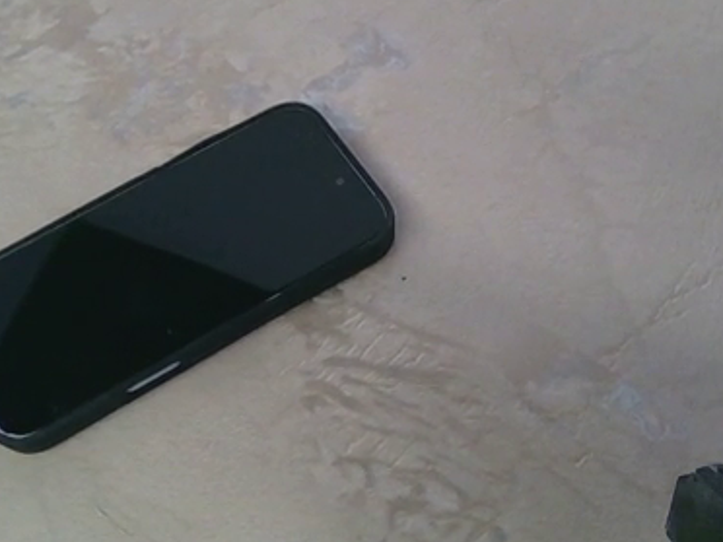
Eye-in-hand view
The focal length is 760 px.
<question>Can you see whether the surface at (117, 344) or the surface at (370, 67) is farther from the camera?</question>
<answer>The surface at (370, 67).</answer>
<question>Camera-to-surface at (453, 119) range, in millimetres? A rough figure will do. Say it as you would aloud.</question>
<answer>Two hundred ninety-five millimetres.</answer>
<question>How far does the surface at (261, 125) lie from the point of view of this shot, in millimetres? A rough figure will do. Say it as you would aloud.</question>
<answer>Two hundred eighty-six millimetres.</answer>
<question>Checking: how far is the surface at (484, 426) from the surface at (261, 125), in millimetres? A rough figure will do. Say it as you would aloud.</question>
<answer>One hundred thirty-seven millimetres.</answer>
